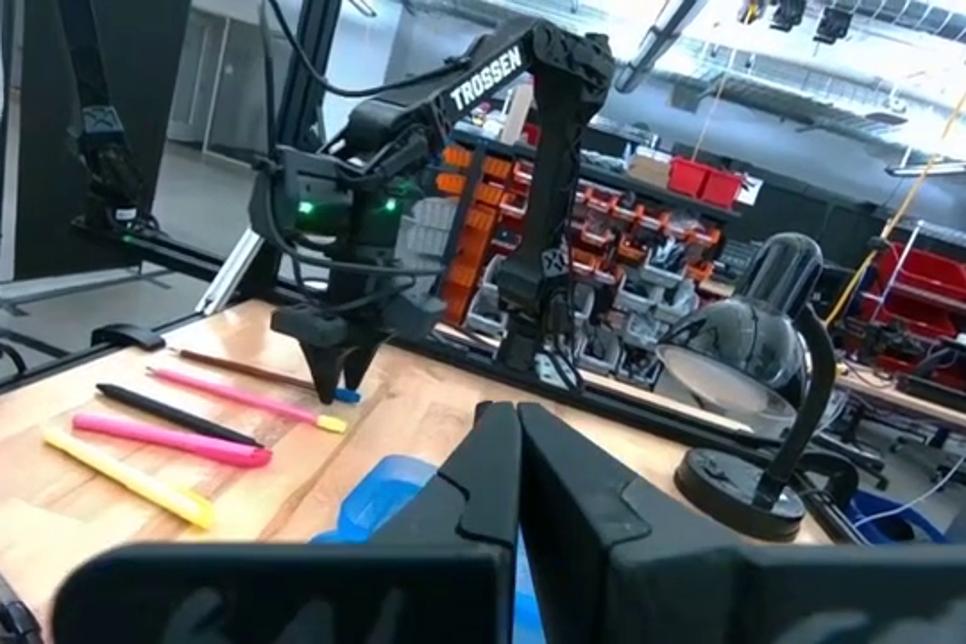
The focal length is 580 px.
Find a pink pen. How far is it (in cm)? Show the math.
Pixel: (237, 455)
Edge pixels: (73, 420), (269, 460)
Size in pixels = √((269 − 73)² + (460 − 420)²) = 200 px
Real size ≈ 13.5 cm
Depth = focal length × real size ÷ size in pixels = 580 × 13.5 ÷ 200 = 39.1 cm
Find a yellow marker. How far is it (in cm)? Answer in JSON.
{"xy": [181, 501], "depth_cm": 34.9}
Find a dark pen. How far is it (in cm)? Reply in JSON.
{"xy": [15, 616], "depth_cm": 25.3}
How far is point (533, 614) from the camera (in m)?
0.330
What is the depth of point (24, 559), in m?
0.288
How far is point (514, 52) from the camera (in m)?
0.549
